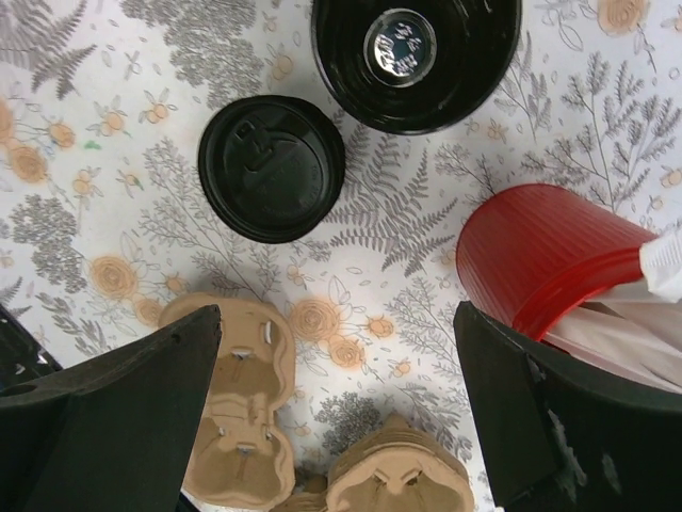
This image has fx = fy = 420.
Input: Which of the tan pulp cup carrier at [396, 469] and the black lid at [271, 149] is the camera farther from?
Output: The tan pulp cup carrier.
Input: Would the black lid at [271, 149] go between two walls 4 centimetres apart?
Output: No.
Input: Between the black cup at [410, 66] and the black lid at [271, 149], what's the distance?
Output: 10.3 centimetres.
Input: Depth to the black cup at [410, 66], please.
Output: 26.5 centimetres.
